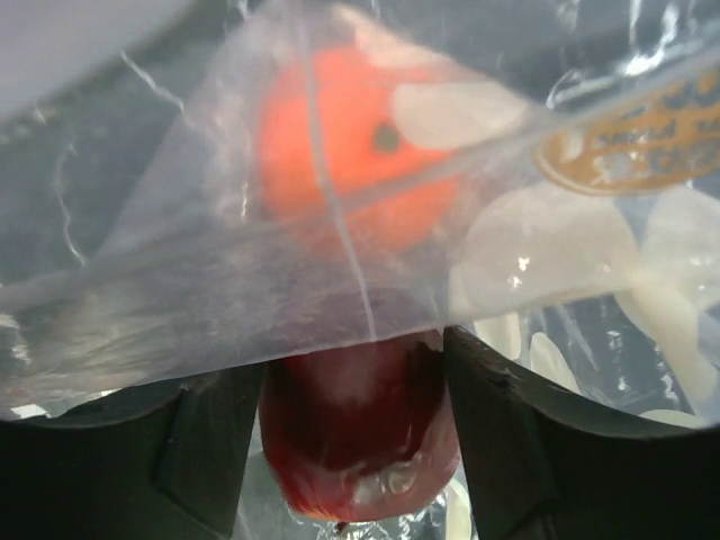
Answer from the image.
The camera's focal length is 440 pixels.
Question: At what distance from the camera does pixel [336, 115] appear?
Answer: 18.8 centimeters

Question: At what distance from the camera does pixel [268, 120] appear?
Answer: 17.8 centimeters

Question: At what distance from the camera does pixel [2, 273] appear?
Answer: 15.1 centimeters

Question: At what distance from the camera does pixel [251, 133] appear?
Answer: 17.6 centimeters

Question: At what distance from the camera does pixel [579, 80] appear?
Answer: 22.6 centimeters

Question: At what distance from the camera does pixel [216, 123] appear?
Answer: 17.2 centimeters

